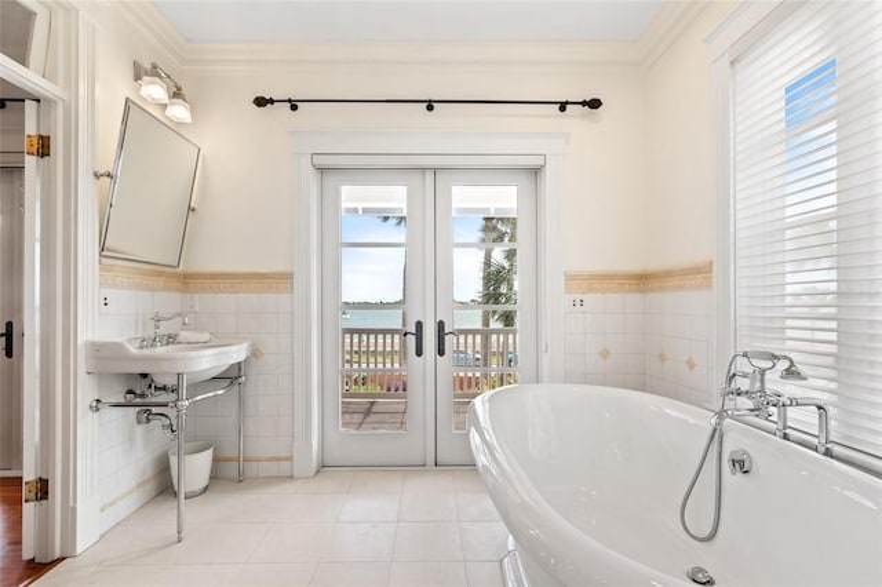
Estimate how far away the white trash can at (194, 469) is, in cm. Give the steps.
Edges: (192, 441), (192, 497)
Actual size ~ 31.4 cm
Apparent size = 497 - 441 = 56 px
Focal length ~ 420 px
Depth = focal length * actual size / apparent size = 420 * 31.4 / 56 = 235.5 cm
